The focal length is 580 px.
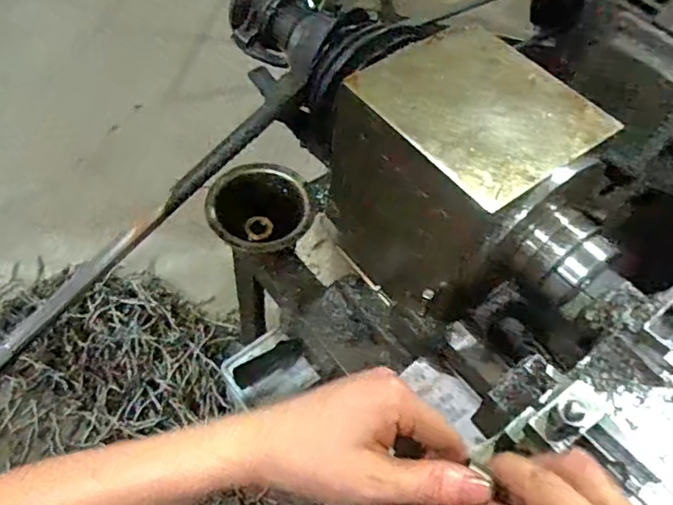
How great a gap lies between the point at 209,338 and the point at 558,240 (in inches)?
41.02

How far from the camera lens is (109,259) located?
18.59 inches

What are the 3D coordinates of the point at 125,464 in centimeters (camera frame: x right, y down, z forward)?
(-11.5, 11.6, 30.8)

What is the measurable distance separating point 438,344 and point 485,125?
0.683ft

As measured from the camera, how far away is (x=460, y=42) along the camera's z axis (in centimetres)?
52.3

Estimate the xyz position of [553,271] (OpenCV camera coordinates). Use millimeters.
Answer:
(171, 15, 470)

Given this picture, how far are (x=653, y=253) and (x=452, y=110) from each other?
0.333 m

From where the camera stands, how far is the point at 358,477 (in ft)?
0.910

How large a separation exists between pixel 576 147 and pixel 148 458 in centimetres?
37.6

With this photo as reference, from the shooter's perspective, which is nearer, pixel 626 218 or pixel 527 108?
pixel 527 108

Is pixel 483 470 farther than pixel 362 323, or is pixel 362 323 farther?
pixel 362 323

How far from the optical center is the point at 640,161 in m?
0.632

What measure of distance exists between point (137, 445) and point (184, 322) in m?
1.069

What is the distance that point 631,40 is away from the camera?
624mm

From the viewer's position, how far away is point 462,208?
0.444 meters

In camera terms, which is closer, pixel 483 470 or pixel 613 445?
pixel 483 470

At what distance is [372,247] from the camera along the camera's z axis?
580 mm

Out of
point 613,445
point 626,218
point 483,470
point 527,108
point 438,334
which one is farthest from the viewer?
point 626,218

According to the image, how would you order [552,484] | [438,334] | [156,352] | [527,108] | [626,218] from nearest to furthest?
[552,484], [527,108], [438,334], [626,218], [156,352]

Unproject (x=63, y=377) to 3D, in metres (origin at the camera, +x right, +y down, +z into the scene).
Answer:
(-0.636, 0.291, 1.304)

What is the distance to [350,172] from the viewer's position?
0.547 meters

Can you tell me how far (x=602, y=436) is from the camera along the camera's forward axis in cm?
41.7

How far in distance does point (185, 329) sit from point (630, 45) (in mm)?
1054
